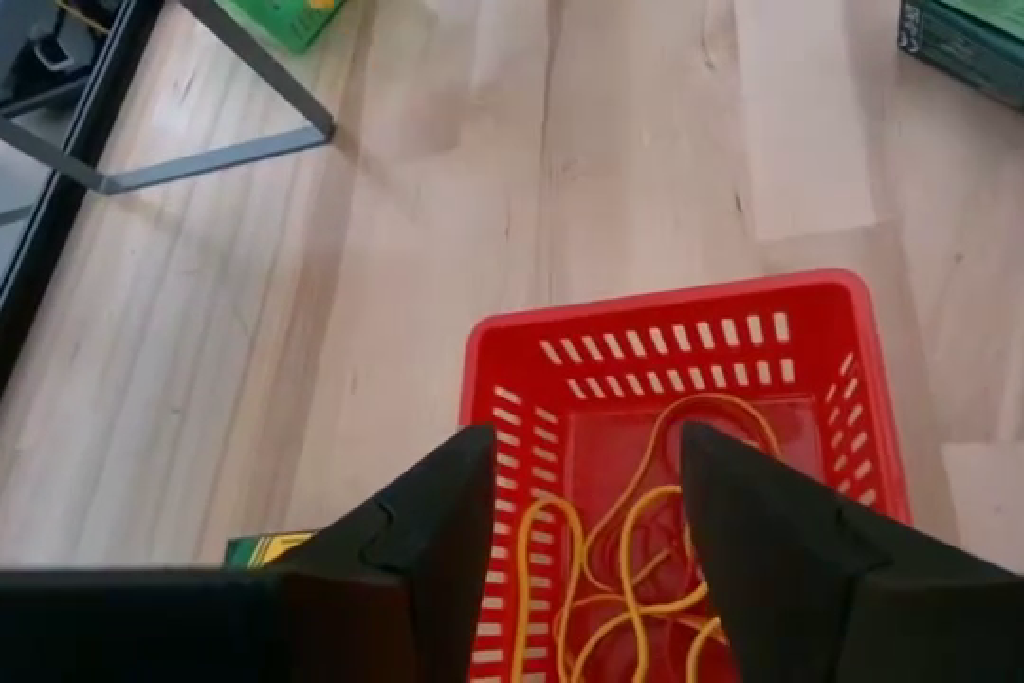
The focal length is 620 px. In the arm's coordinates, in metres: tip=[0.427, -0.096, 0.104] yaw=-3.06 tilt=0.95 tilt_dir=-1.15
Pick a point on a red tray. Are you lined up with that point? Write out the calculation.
Red tray: pixel (683, 382)
Spot straight below the gripper: (713, 562)
Error right in the picture ≈ 0.002 m
Error up in the picture ≈ 0.053 m
Picture right, in the arm's axes = (cos(yaw), sin(yaw)) = (cos(-3.06), sin(-3.06)) = (-0.997, -0.082)
Picture up, in the arm's axes = (-sin(yaw), cos(yaw)) = (0.082, -0.997)
Move = error right * picture right + error up * picture up = 0.002 * (-0.997, -0.082) + 0.053 * (0.082, -0.997) = (0.002, -0.053) m
Target = tip + move = (0.427, -0.096) + (0.002, -0.053) = (0.429, -0.149) m
Length of the move = sqrt(0.002^2 + (-0.053)^2) = 0.053 m
Lined up (within 0.02 m)? 0.053 >= 0.02, so no
